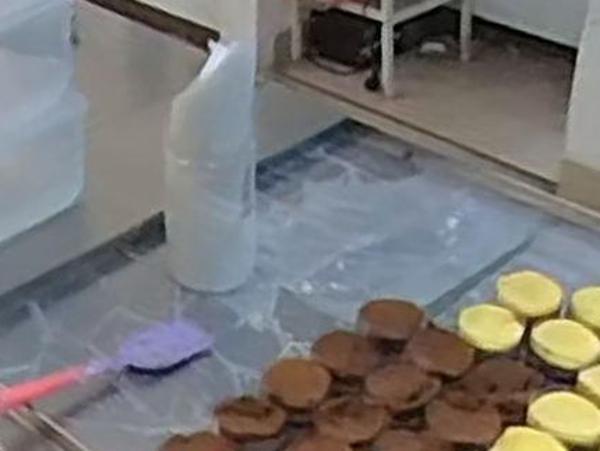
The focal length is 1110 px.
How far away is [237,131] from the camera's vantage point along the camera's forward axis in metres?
1.046

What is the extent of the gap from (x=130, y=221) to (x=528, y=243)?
0.415 m

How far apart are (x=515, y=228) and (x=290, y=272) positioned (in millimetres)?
249

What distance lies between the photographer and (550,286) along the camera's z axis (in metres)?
1.027

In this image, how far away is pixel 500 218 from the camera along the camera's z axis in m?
1.219

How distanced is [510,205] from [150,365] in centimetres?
46.2

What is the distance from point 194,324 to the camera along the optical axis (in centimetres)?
105.7

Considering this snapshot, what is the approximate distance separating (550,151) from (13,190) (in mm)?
1856

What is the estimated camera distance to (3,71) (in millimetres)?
1104

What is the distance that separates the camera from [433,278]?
1138 millimetres

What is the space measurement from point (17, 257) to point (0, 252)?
0.73 inches

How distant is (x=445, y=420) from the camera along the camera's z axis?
876 mm

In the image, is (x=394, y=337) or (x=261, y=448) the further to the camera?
(x=394, y=337)

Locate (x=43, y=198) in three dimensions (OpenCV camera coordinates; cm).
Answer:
(-27.2, -2.9, 116.1)

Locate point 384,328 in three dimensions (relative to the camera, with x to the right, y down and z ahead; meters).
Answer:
(0.072, 0.090, 0.974)

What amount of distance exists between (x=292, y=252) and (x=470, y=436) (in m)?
0.353

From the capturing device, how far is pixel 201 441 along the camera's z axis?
0.843 m

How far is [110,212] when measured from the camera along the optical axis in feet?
3.910

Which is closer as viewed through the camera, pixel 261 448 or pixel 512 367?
pixel 261 448

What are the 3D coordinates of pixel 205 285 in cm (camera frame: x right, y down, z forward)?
(-9.4, 6.0, 110.6)
